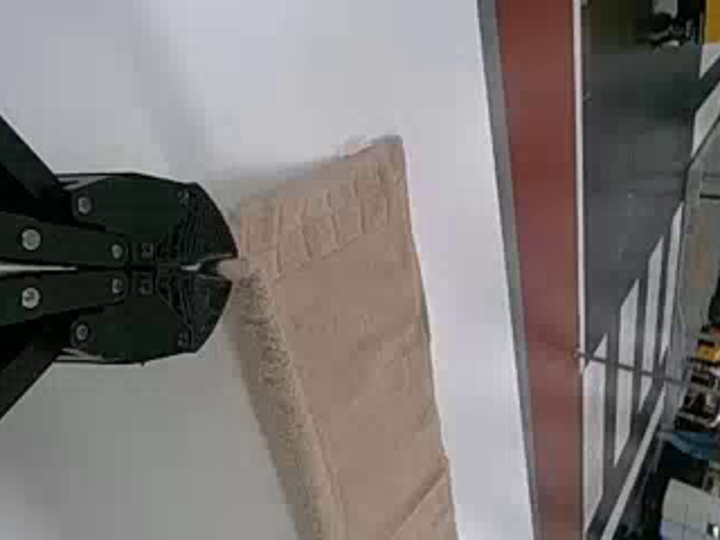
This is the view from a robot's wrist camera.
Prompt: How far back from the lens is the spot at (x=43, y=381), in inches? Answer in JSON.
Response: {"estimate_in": 10.4}

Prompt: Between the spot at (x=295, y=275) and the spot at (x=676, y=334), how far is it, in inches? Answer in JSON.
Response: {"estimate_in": 311.7}

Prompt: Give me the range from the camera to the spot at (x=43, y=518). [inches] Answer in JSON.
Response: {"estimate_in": 10.9}

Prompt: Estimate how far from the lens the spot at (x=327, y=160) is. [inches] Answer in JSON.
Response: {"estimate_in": 14.8}

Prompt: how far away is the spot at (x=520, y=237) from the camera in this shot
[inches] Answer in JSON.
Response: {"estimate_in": 98.8}

